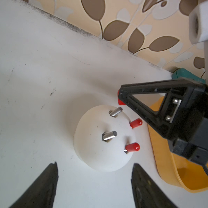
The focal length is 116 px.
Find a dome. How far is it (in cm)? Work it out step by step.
Position in the image: (86, 154)
Endpoints: (79, 120), (132, 154)
Span in the image = √((132 − 79)² + (154 − 120)²) = 63 px
True span ≈ 10.3 cm
Distance from the camera = focal length × true span ÷ span in the image = 116 × 10.3 ÷ 63 = 19.0 cm
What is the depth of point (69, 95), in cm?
30.3
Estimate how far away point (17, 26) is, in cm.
31.4
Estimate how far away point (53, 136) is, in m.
0.249
